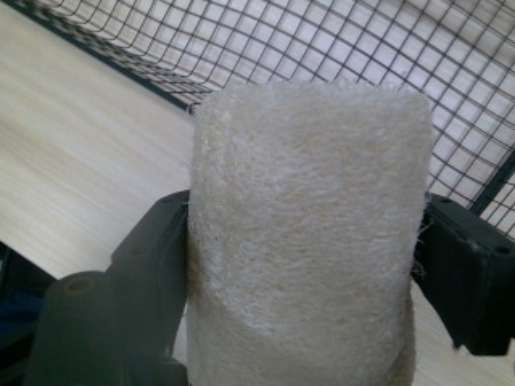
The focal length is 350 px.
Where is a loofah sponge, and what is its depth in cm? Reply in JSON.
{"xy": [314, 150], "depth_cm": 6.7}
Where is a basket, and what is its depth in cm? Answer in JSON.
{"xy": [506, 60], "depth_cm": 20.9}
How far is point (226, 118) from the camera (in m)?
0.070
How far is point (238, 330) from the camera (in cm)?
7.6
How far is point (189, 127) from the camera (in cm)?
25.8
